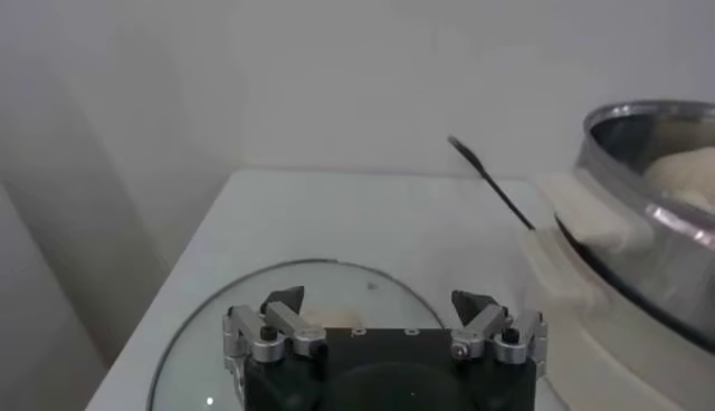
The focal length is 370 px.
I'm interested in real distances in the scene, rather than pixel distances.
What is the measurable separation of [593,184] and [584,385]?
0.543 feet

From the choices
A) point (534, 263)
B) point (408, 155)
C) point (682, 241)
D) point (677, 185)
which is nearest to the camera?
point (682, 241)

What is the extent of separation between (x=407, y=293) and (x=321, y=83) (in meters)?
0.346

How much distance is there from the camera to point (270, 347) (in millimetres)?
143

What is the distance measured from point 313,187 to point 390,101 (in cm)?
18.5

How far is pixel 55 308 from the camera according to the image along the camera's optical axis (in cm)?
60.8

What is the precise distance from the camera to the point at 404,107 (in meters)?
0.589

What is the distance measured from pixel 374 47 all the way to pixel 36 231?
0.745 metres

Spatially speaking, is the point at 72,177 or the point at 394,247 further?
the point at 72,177

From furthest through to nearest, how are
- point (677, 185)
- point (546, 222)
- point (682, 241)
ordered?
1. point (546, 222)
2. point (677, 185)
3. point (682, 241)

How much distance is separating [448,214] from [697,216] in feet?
1.156

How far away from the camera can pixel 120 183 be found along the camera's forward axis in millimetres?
666

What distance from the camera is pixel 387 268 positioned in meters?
0.458

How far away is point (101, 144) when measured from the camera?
2.058 ft

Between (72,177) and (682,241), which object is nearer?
(682,241)

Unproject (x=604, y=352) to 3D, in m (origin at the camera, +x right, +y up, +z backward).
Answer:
(0.186, -0.110, -0.276)

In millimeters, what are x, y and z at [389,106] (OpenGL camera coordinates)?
(48, 160, -588)

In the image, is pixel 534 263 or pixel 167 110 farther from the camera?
pixel 167 110

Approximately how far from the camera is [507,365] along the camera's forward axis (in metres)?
0.144

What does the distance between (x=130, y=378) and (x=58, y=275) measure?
638 mm

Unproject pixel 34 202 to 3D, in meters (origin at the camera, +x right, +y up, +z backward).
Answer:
(-0.614, 0.008, -0.686)

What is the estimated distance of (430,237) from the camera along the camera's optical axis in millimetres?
509

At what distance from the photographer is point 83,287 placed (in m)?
0.809
